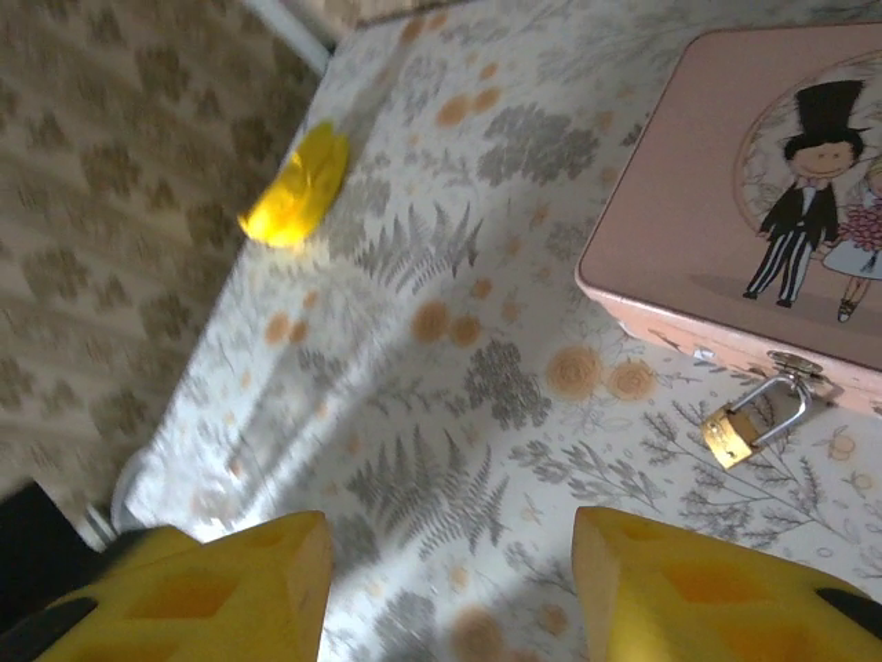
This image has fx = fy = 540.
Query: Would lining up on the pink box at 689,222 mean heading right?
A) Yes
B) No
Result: A)
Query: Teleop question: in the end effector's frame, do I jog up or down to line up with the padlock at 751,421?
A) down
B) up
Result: A)
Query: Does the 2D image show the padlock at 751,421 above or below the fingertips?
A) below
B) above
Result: B)
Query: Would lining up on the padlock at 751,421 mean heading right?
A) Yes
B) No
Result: A)
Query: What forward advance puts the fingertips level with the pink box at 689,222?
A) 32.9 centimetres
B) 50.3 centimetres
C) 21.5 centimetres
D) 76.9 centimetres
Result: C)
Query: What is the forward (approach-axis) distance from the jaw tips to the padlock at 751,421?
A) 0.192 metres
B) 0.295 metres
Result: A)
